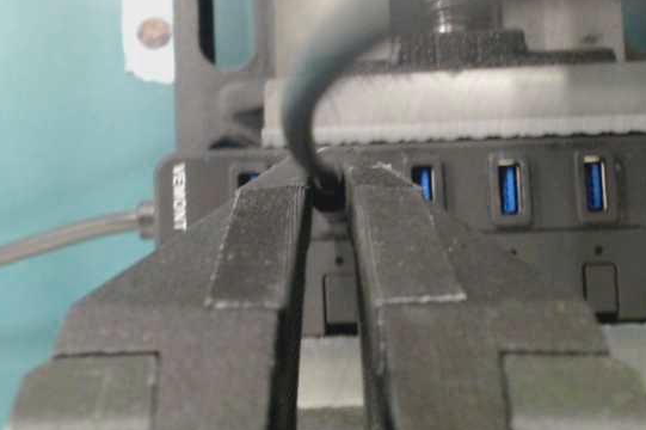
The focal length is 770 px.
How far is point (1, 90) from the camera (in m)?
0.25
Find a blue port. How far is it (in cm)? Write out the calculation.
Pixel: (508, 171)
Edge pixels: (509, 164), (509, 214)
Size in the image = 214 - 164 = 50 px
Actual size ≈ 1.2 cm
Depth = focal length * actual size / size in the image = 770 * 1.2 / 50 = 18.5 cm
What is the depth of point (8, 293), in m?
0.24
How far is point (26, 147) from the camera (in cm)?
24.6
